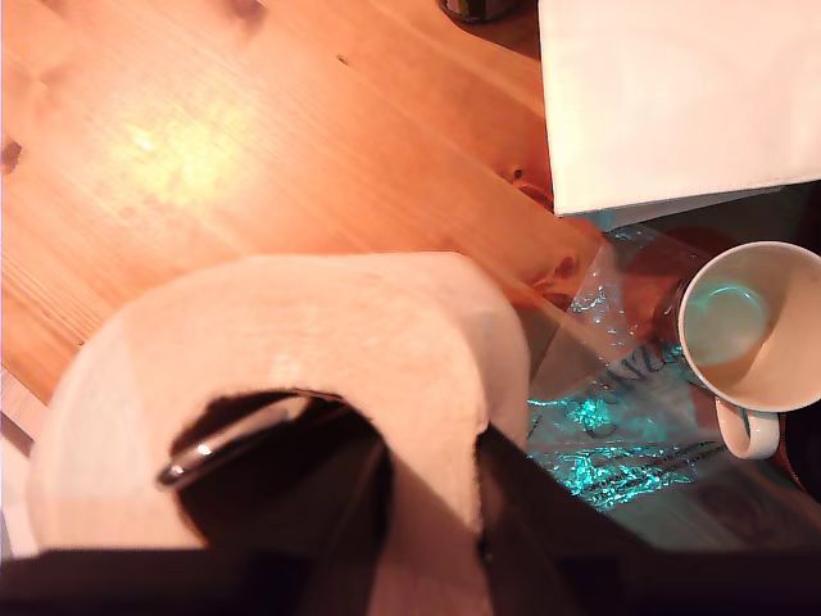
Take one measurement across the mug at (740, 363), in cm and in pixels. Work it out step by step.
Real span ≈ 11.3 cm
Opposite edges: (740, 245), (740, 457)
Span in the image = 457 - 245 = 212 px
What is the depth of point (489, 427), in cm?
12.0
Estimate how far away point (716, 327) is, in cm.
35.2
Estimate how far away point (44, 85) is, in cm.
43.4
